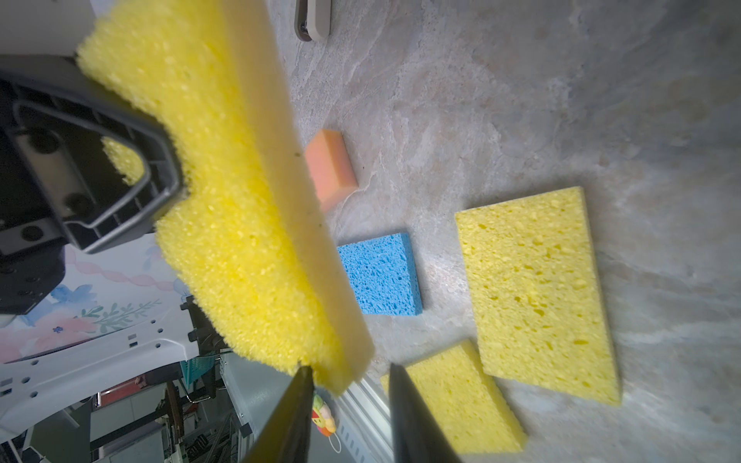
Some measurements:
With x counting up from the image's left edge, would assigning the pale yellow sponge located at [467, 404]'s x to the orange sponge located at [335, 184] by mistake give an x that is too large or too small?

too large

With a gradient filter shading the upper part of the frame, which of the pale yellow sponge located at [467, 404] or the blue sponge located at [376, 261] receives heavier shading?

the blue sponge

To bring the pale yellow sponge located at [467, 404] toward the orange sponge located at [335, 184], should the gripper drag it rightward in the image?

no

